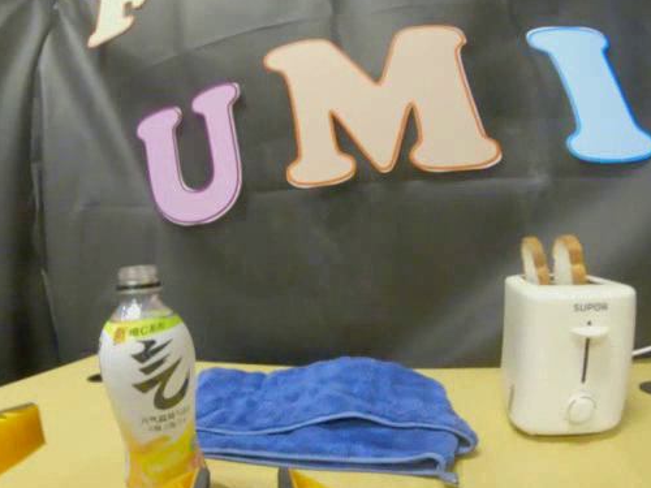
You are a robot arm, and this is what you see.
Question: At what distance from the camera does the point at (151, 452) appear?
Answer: It's 20.9cm away.

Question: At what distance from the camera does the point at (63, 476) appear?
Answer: It's 27.4cm away.

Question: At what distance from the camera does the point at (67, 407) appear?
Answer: It's 46.7cm away.

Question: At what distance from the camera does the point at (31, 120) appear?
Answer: It's 100.7cm away.

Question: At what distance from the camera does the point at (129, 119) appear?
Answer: It's 90.9cm away.

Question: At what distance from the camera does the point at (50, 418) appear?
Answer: It's 42.2cm away.

